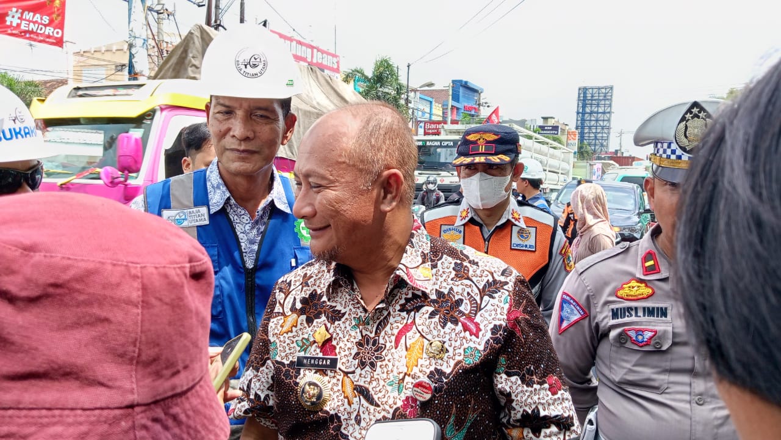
### Which of the spot at column 753, row 348 and the white face mask @ column 485, row 189 is at the front, depth-wise?
spot at column 753, row 348

### Which is at less depth: the man wearing face mask @ column 501, row 214 or the police cap with insignia @ column 675, row 136?
police cap with insignia

### How far into the scene is the spot at column 72, row 307, counting from the camera? Measure in metres. Leave out the unit.
1.20

